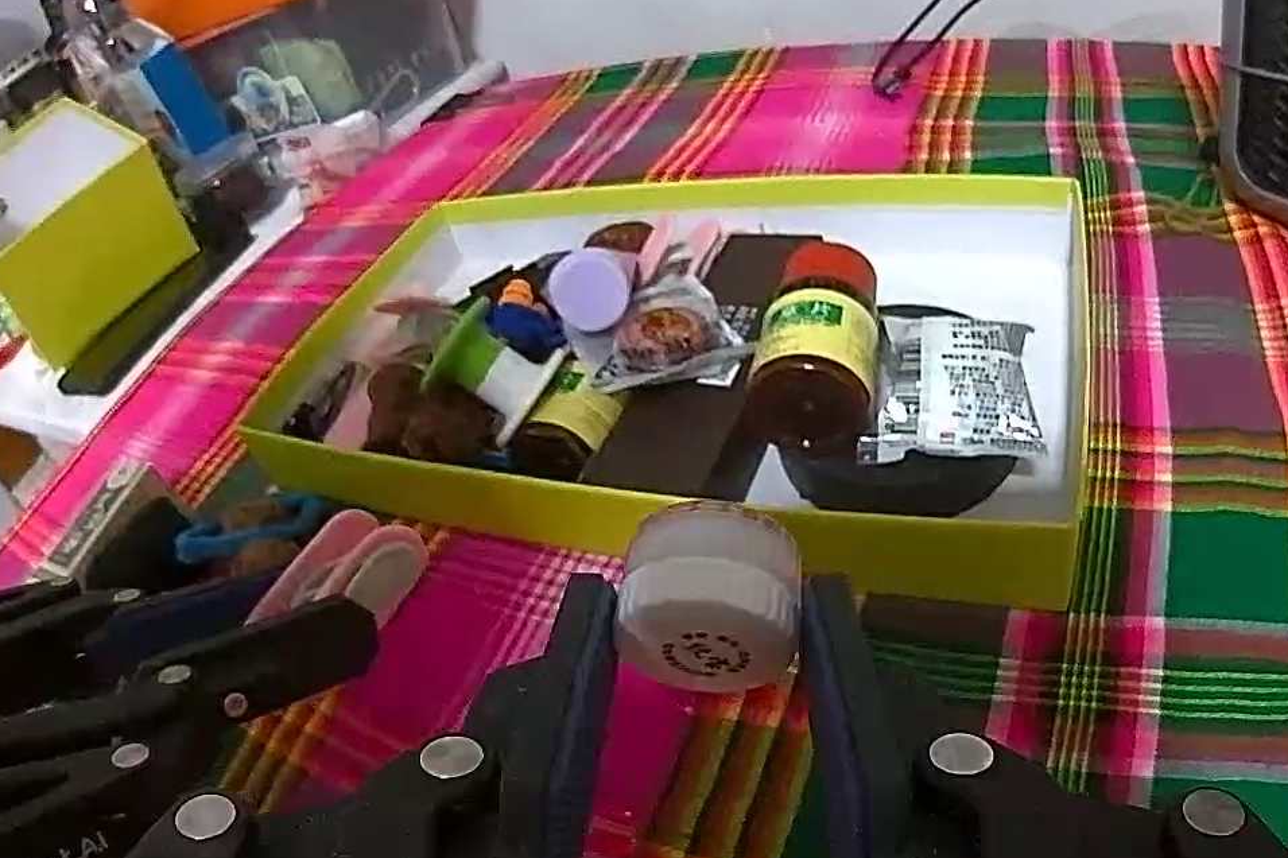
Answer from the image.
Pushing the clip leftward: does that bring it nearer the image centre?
No
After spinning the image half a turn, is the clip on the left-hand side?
No
